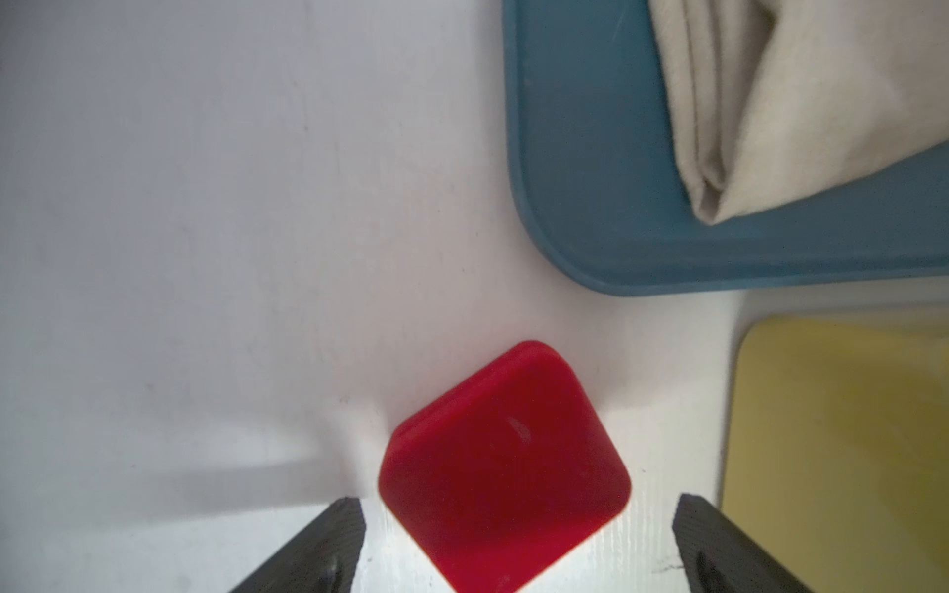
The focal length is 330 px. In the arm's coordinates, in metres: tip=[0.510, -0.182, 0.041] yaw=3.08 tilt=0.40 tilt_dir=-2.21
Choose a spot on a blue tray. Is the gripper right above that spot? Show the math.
Blue tray: at (611, 223)
Where the gripper would land: (501, 502)
Error right in the picture ≈ 0.037 m
Error up in the picture ≈ 0.075 m
Picture right, in the arm's axes = (cos(yaw), sin(yaw)) = (cos(3.08), sin(3.08)) = (-0.998, 0.062)
Picture up, in the arm's axes = (-sin(yaw), cos(yaw)) = (-0.062, -0.998)
Move = error right × picture right + error up × picture up = 0.037 × (-0.998, 0.062) + 0.075 × (-0.062, -0.998) = (-0.042, -0.073) m
New position = tip + move = (0.510, -0.182) + (-0.042, -0.073) = (0.468, -0.255) m
Distance to move = √((-0.042)² + (-0.073)²) = 0.084 m
Lined up (within 0.02 m)? 0.084 ≥ 0.02, so no
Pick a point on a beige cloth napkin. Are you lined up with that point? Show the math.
Beige cloth napkin: at (808, 87)
Where the gripper would land: (501, 502)
Error right in the picture ≈ 0.081 m
Error up in the picture ≈ 0.108 m
Picture right, in the arm's axes = (cos(yaw), sin(yaw)) = (cos(3.08), sin(3.08)) = (-0.998, 0.062)
Picture up, in the arm's axes = (-sin(yaw), cos(yaw)) = (-0.062, -0.998)
Move = error right × picture right + error up × picture up = 0.081 × (-0.998, 0.062) + 0.108 × (-0.062, -0.998) = (-0.088, -0.103) m
New position = tip + move = (0.510, -0.182) + (-0.088, -0.103) = (0.422, -0.285) m
Distance to move = √((-0.088)² + (-0.103)²) = 0.135 m
Lined up (within 0.02 m)? 0.135 ≥ 0.02, so no
